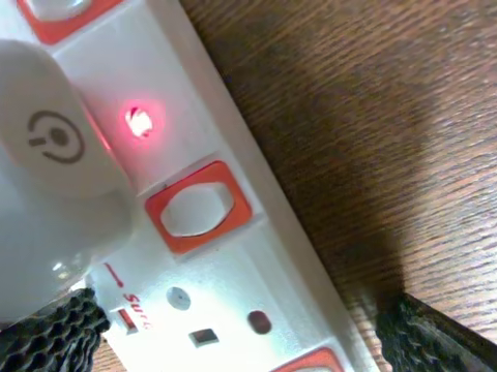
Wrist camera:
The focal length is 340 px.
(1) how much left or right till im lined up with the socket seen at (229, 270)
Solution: Left 0.004 m
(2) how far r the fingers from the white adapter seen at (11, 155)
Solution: 0.070 m
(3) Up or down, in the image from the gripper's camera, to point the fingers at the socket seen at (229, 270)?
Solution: Up
